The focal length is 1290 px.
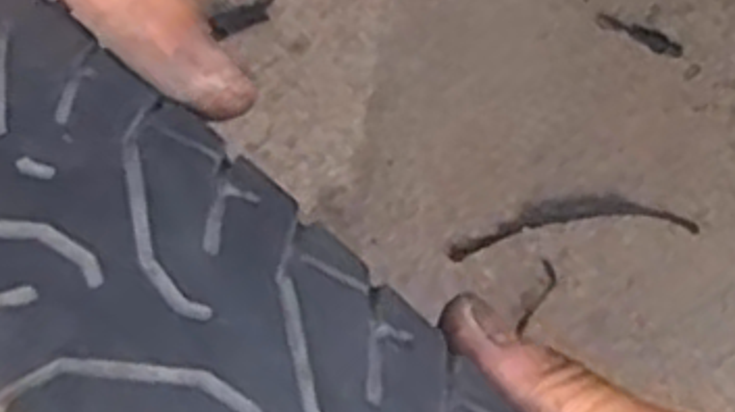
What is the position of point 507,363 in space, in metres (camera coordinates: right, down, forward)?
(0.027, 0.031, 0.252)

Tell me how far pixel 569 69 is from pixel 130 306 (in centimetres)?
40.6

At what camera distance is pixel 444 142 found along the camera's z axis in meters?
0.598

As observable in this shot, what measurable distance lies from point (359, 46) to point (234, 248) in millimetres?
387

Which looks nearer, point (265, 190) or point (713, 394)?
point (265, 190)

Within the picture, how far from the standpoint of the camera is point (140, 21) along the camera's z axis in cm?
24.7

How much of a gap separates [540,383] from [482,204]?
0.344m

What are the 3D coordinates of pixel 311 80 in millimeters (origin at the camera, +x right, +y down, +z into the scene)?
(-26, -59, 607)

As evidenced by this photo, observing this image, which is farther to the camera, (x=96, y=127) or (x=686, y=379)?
(x=686, y=379)

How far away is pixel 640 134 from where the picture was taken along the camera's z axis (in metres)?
0.592

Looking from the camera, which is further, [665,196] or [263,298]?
[665,196]

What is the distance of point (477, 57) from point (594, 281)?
11.9 cm

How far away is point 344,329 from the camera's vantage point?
0.230m

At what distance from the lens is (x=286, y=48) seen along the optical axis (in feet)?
2.003

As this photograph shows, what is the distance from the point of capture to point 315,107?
605 millimetres

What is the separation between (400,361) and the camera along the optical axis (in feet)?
0.756

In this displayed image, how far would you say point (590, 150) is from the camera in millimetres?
592

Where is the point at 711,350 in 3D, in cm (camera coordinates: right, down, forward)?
(15.4, 6.5, 57.2)

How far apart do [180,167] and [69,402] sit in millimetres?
46

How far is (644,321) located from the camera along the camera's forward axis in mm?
577
